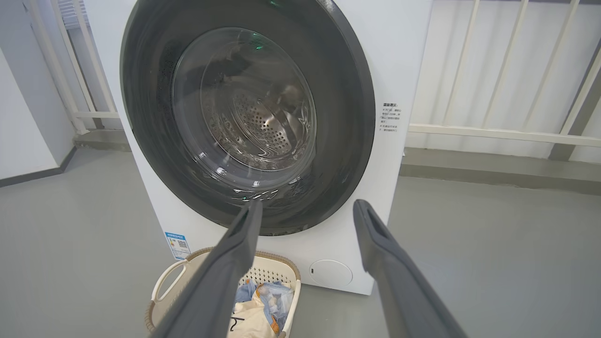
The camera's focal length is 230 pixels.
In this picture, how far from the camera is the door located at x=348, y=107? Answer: About 33.0 cm.
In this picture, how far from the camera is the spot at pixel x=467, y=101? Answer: About 104.3 cm.
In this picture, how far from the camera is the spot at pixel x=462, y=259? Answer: About 66.4 cm.
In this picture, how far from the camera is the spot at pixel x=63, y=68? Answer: About 122.5 cm.
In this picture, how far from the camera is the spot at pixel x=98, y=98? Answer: About 132.9 cm.
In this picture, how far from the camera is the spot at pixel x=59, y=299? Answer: About 56.8 cm.
